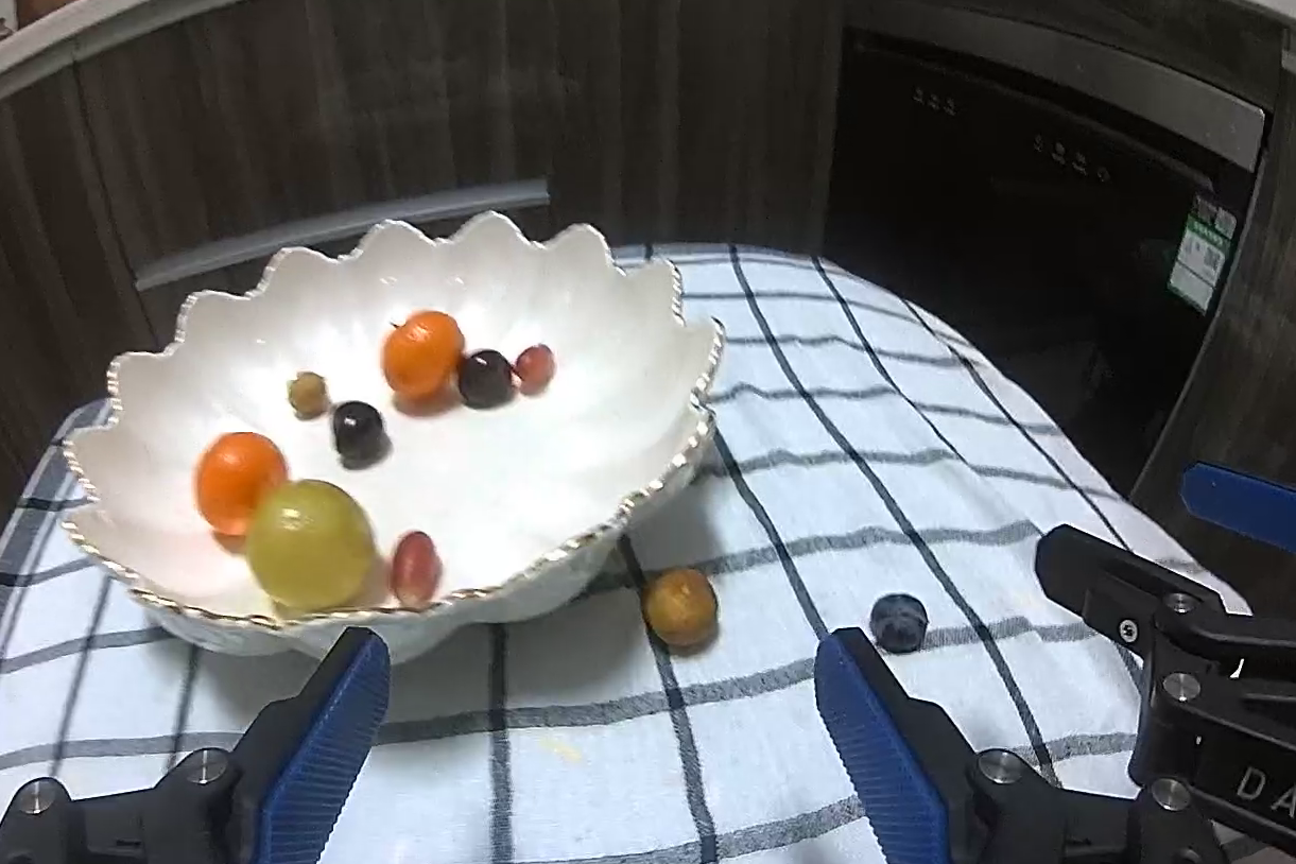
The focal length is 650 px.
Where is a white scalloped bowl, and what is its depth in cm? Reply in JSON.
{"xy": [523, 494], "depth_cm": 27.5}
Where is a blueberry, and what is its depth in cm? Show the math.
Pixel: (358, 432)
Edge pixels: (352, 401), (365, 465)
Apparent size = √((365 - 352)² + (465 - 401)²) = 65 px
Real size ≈ 3.0 cm
Distance = focal length × real size / apparent size = 650 × 3.0 / 65 = 30.0 cm
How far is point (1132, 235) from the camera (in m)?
0.388
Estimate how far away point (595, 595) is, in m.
0.241
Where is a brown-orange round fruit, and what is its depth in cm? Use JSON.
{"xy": [240, 465], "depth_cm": 23.3}
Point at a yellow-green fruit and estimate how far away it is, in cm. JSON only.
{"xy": [311, 537], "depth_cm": 20.3}
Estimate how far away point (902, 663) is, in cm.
20.8
